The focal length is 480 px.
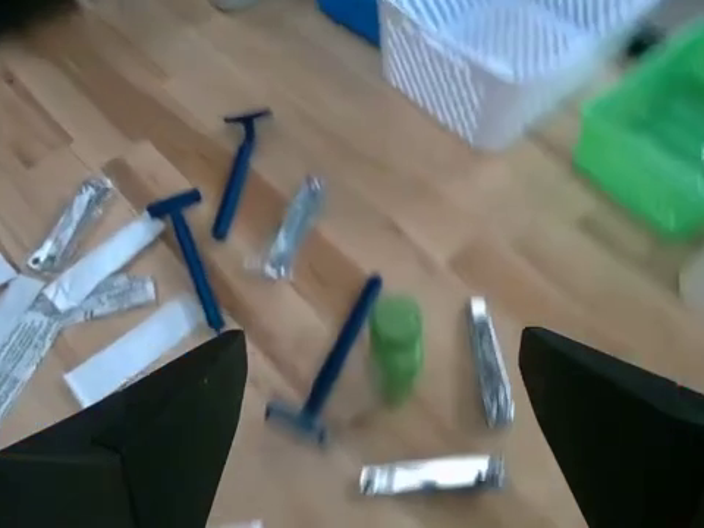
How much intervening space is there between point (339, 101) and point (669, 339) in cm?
30.1

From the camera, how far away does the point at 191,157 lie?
0.381 meters

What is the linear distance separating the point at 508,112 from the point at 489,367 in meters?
0.174

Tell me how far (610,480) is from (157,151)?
0.387 meters

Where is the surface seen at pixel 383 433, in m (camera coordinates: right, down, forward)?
(0.019, 0.100, 0.280)

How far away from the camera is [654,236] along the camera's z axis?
13.30 inches

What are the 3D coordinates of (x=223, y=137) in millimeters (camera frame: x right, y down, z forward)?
(-105, -104, 391)

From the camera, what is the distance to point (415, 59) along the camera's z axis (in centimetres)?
35.5

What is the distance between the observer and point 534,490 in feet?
0.868

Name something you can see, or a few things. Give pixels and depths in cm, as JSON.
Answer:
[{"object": "razor", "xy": [339, 360], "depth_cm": 29.6}, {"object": "small green bottle", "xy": [393, 345], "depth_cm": 21.4}]

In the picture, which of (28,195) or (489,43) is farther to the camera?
(489,43)

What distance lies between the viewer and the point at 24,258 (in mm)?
340

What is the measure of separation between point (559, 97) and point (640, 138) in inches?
2.96

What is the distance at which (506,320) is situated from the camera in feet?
1.022

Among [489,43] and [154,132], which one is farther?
[489,43]

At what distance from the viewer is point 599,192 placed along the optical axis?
0.356m

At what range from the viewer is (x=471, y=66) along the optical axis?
0.311 meters

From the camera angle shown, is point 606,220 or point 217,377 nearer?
point 217,377
